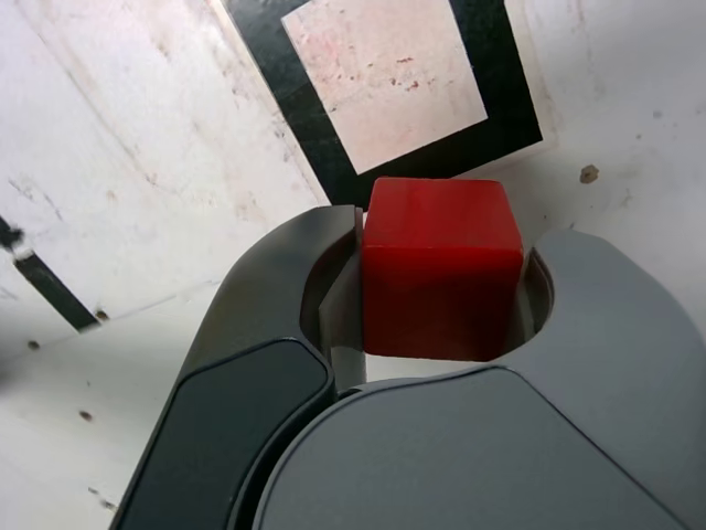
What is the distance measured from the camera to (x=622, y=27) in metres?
0.16

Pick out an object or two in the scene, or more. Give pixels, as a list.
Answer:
- red cube [441, 272]

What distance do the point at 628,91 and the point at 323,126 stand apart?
0.400ft

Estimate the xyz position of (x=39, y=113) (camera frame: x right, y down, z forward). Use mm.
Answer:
(-146, -71, 200)

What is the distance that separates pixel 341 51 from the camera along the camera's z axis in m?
0.17

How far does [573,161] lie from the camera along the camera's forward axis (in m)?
0.18

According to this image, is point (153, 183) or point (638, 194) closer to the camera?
point (638, 194)

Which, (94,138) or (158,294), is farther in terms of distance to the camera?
(158,294)

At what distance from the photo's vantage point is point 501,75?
0.17 m

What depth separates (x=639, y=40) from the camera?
157mm

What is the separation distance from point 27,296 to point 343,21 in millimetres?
243

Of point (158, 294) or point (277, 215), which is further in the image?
point (158, 294)

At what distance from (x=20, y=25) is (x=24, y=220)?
9.9 cm

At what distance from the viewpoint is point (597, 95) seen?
16.8 cm

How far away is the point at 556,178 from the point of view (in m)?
0.19

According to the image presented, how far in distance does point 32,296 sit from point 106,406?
3.74 inches

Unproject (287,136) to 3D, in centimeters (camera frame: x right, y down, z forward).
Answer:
(-2.8, -5.7, 19.2)

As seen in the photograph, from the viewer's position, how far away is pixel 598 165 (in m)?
0.18
